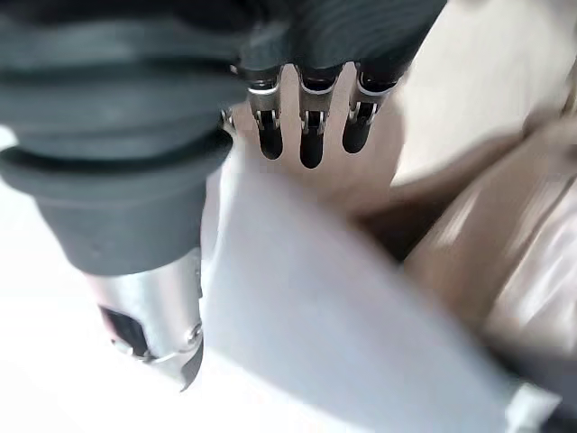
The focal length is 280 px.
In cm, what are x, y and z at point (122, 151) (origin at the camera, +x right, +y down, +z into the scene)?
(-3.4, -1.8, 6.4)

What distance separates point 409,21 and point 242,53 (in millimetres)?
47

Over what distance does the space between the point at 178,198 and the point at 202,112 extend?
0.92 inches

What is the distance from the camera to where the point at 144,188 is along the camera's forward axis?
70 millimetres

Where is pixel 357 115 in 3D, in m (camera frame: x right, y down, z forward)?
(0.052, -0.072, 0.180)

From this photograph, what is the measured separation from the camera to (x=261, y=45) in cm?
7.3

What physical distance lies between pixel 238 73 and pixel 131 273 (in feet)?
0.213

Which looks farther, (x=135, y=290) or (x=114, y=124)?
(x=135, y=290)

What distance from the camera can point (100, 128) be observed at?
0.060 meters

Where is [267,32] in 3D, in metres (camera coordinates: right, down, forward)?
(-0.002, -0.048, 0.070)

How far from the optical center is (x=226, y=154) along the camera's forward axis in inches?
3.22

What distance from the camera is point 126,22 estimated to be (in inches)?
2.01

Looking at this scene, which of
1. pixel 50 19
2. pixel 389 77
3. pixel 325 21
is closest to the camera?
pixel 50 19

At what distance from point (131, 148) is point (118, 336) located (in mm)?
107

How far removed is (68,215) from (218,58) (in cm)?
5.3

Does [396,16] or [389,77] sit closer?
[396,16]

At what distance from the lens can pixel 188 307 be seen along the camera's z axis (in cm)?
14.1

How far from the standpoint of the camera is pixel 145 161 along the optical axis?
6.8cm

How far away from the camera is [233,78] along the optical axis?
0.229 ft

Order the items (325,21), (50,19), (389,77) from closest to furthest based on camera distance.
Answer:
(50,19), (325,21), (389,77)

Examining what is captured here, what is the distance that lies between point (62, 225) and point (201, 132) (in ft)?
0.143

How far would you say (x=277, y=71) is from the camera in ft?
0.476
